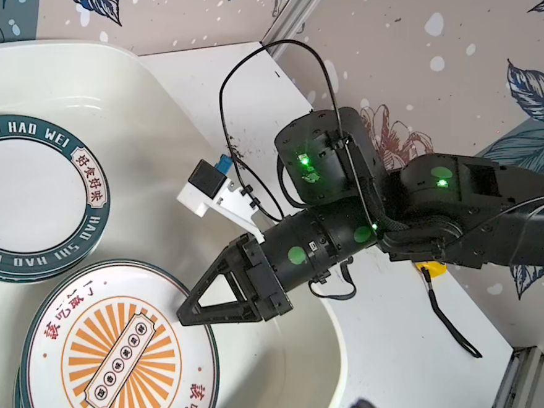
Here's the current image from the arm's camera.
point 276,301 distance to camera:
14.5 inches
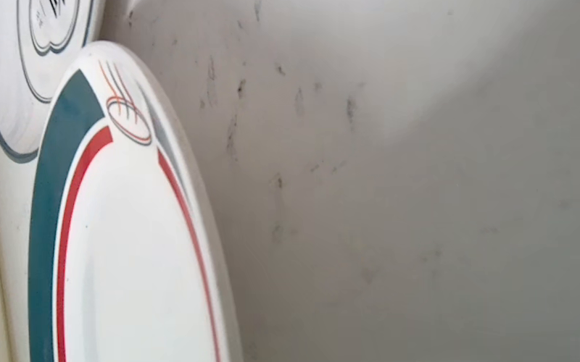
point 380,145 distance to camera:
4.4 inches
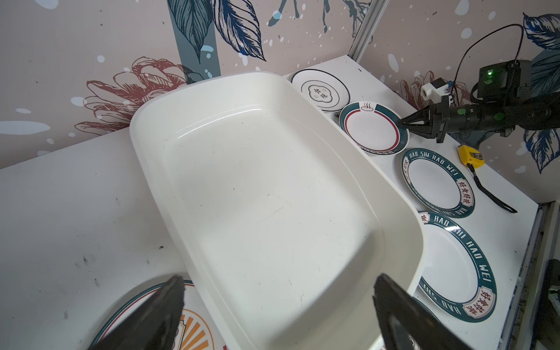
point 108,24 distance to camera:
12.1 inches
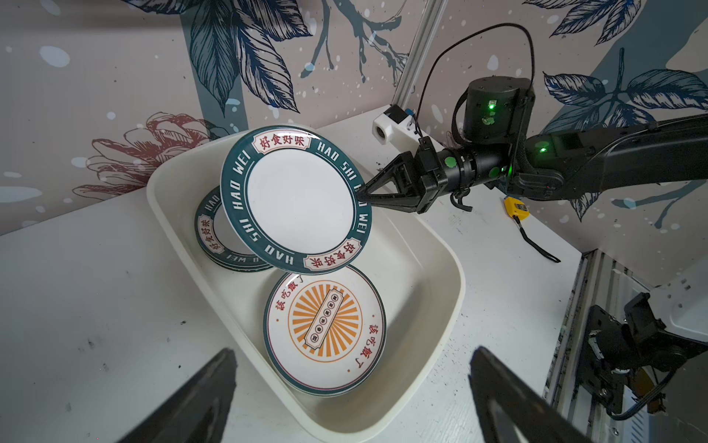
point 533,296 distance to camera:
20.8 inches
